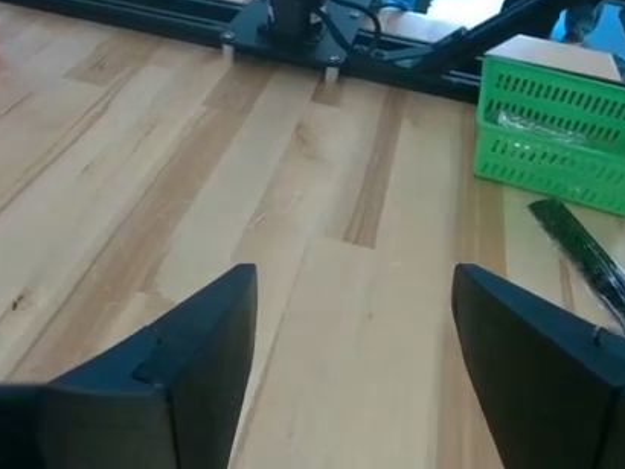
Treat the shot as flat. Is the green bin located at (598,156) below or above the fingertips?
Above.
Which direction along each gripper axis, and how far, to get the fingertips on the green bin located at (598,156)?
Right: 19.2 cm, down: 3.7 cm, forward: 25.0 cm.
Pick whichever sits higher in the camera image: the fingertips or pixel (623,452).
The fingertips.
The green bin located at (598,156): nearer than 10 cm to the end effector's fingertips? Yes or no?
No.
